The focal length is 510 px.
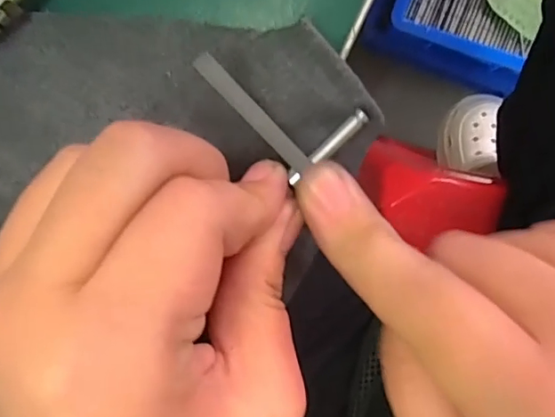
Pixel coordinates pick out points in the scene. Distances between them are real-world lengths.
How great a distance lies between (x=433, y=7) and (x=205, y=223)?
2.215 ft

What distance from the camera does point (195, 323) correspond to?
10.1 centimetres

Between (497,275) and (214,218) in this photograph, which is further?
(497,275)

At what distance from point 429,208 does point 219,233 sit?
0.37 metres

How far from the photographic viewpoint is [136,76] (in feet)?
0.47

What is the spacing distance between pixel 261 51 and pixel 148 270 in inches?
2.76

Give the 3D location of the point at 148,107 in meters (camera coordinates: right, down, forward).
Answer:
(-0.037, -0.029, 0.143)

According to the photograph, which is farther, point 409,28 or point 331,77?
point 409,28

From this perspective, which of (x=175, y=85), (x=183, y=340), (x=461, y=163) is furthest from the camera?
(x=461, y=163)

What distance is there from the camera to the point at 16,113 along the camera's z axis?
0.479 ft

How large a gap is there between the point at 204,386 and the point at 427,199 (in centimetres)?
36.5

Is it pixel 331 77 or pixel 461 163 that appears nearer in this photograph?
pixel 331 77

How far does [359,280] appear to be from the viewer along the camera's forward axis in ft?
0.42

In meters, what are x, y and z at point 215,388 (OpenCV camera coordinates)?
(-0.014, 0.040, 0.115)

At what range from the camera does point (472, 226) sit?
437 mm

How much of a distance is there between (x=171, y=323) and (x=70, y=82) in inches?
3.40

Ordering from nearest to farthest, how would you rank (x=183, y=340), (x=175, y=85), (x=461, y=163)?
(x=183, y=340), (x=175, y=85), (x=461, y=163)

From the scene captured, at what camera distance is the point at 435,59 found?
716mm

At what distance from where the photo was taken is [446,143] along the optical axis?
0.68m

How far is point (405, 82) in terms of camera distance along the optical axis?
95.3 cm

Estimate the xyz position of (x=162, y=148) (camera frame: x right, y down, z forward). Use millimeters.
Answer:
(-24, -13, 106)

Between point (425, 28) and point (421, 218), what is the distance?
1.038ft

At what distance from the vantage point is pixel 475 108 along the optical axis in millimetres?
660
